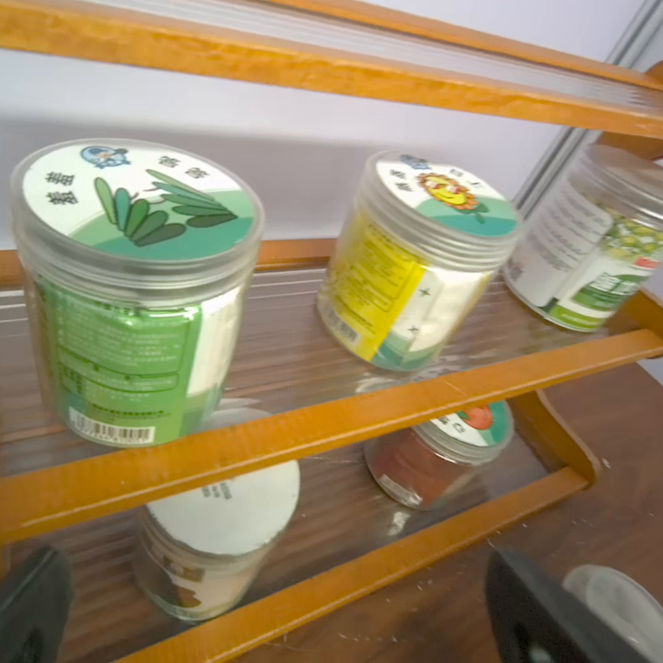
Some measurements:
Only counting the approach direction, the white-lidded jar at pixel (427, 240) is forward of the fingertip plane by 13 centimetres.
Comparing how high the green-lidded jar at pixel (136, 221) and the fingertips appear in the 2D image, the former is higher.
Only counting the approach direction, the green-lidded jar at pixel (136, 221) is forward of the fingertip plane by 8 centimetres.
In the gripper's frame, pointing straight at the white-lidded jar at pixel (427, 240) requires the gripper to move up.
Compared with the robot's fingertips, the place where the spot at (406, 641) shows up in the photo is lower.
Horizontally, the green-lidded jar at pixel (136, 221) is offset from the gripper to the left.
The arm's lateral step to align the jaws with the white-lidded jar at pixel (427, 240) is 7 centimetres to the right.
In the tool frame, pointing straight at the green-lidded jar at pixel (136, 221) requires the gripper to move up.
